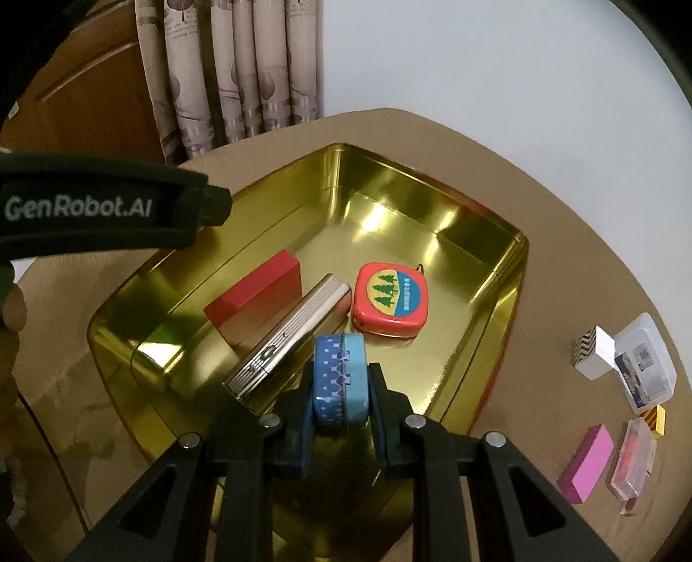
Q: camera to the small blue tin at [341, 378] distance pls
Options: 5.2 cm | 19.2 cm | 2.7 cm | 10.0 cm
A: 10.0 cm
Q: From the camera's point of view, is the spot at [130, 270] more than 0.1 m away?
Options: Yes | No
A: Yes
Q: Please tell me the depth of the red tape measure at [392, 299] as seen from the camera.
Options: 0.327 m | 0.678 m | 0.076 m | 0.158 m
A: 0.158 m
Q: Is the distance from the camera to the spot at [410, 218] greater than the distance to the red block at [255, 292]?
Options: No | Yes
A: Yes
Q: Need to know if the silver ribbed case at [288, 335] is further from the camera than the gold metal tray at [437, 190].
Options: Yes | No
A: No
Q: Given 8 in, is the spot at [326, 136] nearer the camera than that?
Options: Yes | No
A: No
